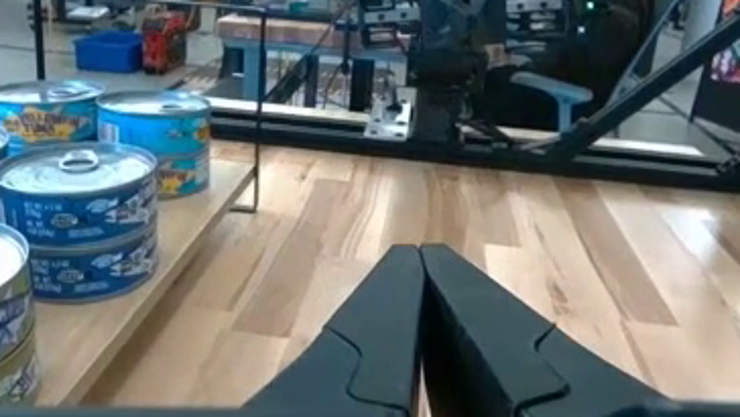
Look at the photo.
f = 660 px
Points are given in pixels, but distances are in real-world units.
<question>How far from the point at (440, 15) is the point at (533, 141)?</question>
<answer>Straight line: 10.1 inches.</answer>
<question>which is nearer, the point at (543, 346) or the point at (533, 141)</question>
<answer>It's the point at (543, 346).</answer>
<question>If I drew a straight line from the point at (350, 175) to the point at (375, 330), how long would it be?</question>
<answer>About 24.6 inches.</answer>
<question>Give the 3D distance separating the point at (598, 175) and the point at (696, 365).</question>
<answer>My estimate is 13.8 inches.</answer>
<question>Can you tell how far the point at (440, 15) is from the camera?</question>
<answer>The point at (440, 15) sits about 22.8 inches away.</answer>
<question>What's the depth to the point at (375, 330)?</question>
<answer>It's about 2.9 inches away.</answer>
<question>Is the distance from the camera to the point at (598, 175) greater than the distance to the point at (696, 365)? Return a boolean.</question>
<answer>true</answer>
